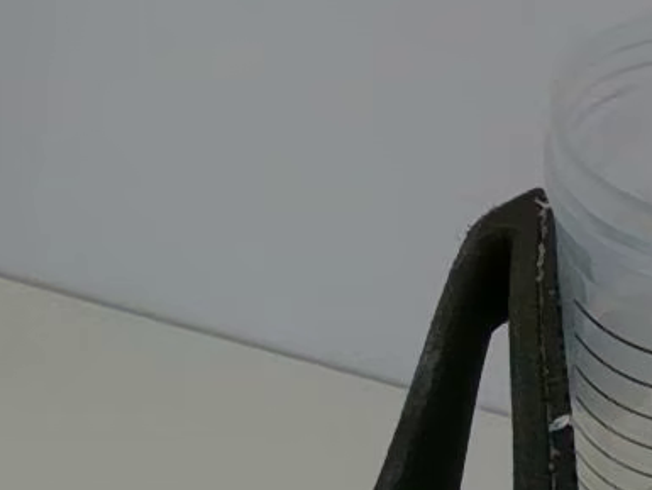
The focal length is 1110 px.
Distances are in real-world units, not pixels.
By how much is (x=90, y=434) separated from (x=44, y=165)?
104 millimetres

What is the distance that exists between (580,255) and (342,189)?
0.26 metres

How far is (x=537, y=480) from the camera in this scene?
0.396 feet

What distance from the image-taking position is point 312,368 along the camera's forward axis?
1.547ft

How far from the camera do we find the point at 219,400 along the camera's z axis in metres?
0.46

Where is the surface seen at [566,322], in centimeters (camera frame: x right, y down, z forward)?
(3.4, 1.1, 15.5)

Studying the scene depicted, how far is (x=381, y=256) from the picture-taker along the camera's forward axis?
421mm

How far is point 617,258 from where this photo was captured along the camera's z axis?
0.14m

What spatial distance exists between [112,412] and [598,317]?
1.091 ft

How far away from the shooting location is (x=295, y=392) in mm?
462

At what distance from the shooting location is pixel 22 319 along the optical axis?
491 mm

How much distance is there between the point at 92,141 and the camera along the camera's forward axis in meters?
0.44

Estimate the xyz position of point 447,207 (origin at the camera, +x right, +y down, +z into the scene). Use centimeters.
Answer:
(4.4, -1.3, 39.4)

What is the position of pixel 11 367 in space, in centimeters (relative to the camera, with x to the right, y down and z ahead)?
(-11.8, 4.8, 47.2)

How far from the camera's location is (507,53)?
1.124 ft
